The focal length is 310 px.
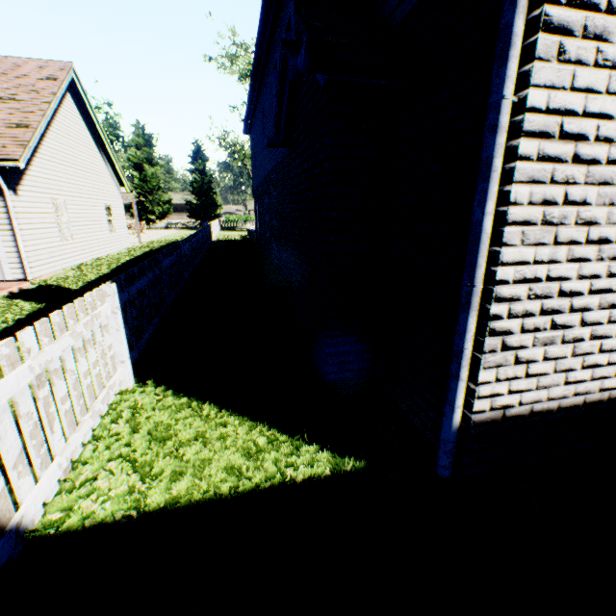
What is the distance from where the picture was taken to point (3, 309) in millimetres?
6887

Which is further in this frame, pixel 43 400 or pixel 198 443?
pixel 198 443

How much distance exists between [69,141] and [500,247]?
16841mm

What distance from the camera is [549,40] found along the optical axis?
156 cm

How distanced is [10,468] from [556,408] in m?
3.79

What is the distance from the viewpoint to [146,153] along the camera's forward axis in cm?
4072

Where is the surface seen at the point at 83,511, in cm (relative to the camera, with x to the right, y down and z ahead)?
(-171, 155, 235)

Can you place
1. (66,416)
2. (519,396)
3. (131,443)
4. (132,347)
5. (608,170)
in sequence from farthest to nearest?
(132,347) → (131,443) → (66,416) → (519,396) → (608,170)

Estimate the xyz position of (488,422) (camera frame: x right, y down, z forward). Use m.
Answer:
(1.31, 0.83, 2.24)

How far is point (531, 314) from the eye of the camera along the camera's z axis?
2045 mm

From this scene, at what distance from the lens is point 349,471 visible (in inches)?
104

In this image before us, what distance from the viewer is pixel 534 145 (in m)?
1.70

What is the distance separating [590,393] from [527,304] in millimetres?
1117

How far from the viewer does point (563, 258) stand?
1.98 meters

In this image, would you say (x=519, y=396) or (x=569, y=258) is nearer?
(x=569, y=258)

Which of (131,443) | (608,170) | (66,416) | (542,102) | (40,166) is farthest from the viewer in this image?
(40,166)

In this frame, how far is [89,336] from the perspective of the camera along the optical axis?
2994 millimetres

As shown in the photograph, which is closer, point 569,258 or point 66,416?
point 569,258

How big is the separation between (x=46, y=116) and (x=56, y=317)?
12.2 metres

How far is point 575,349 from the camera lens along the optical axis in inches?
88.1

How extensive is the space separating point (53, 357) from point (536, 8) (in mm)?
3676

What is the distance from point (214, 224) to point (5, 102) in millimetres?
17878

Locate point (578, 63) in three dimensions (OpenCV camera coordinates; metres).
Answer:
(1.43, -1.30, 1.63)
